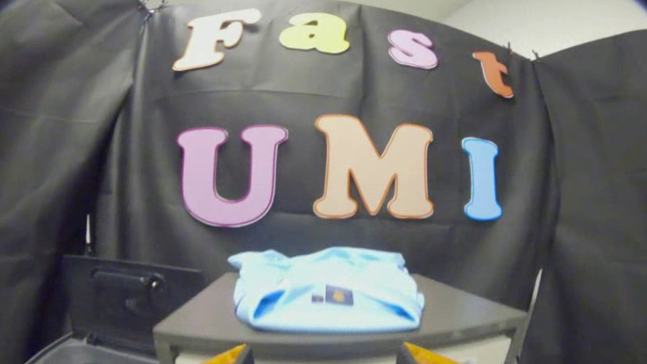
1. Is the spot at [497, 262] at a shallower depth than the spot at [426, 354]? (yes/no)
no
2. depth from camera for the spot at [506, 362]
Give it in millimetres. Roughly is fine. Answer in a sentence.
The spot at [506, 362] sits about 222 mm away.
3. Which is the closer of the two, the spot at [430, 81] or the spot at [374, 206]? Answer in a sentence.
The spot at [374, 206] is in front.
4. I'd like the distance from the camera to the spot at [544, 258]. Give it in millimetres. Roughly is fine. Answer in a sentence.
That's 861 mm.
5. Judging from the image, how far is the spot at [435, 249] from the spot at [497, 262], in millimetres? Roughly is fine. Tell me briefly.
250 mm or so.
